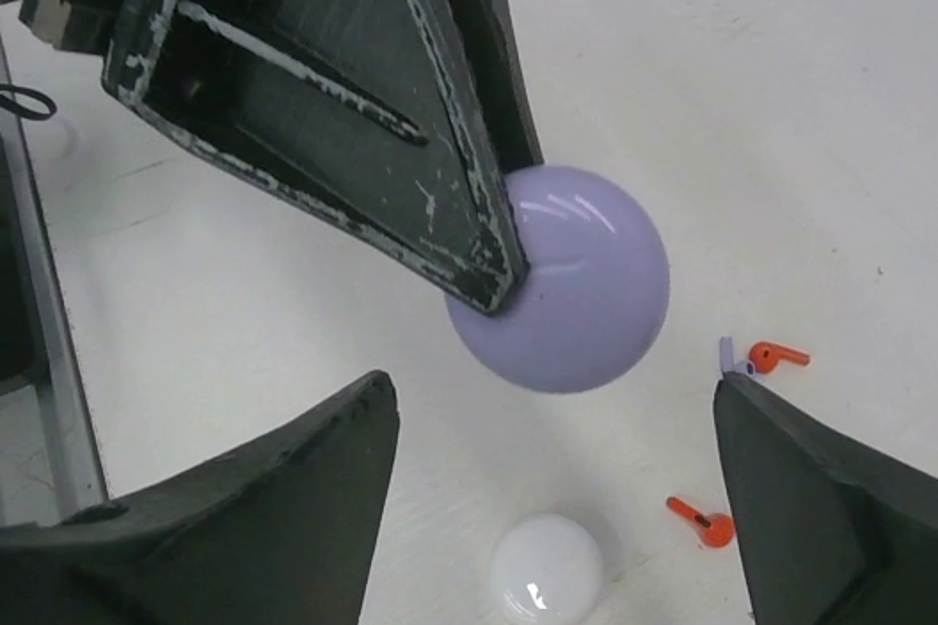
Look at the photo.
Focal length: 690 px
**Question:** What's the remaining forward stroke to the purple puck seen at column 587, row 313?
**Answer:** Approximately 0.6 cm.

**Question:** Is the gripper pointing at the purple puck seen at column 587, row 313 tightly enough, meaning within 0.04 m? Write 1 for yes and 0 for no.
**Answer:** 1

